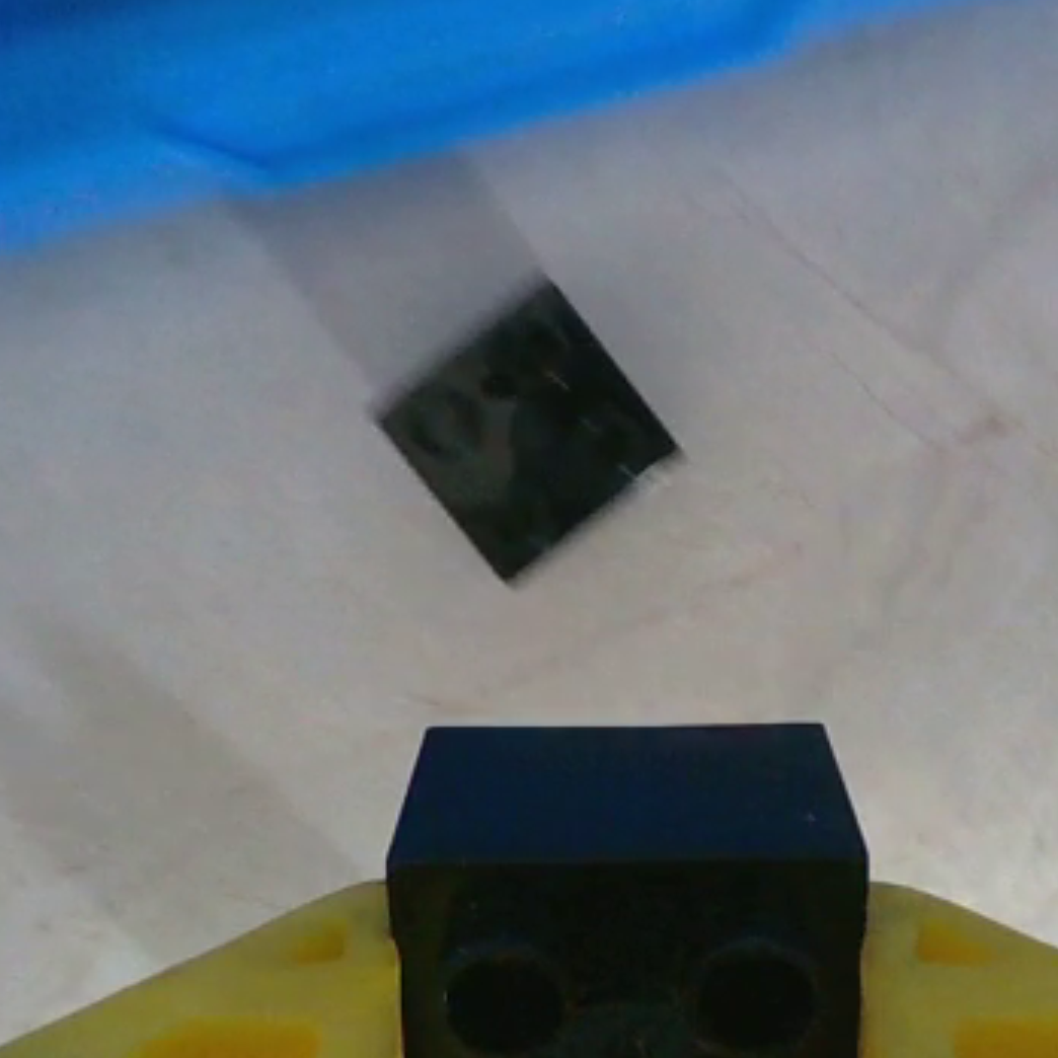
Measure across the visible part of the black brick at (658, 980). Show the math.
Physical size ~ 3.0 cm
Endpoints: (402, 980), (858, 980)
Size in pixels = 858 - 402 = 456 px
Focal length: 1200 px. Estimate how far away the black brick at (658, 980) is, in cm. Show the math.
Distance from the camera = focal length * physical size / size in pixels = 1200 * 3.0 / 456 = 7.9 cm
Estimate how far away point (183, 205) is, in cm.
17.9
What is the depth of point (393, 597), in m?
0.187
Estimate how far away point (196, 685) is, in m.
0.188
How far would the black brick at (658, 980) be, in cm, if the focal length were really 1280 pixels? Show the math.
Distance from the camera = focal length * physical size / size in pixels = 1280 * 3.0 / 456 = 8.4 cm
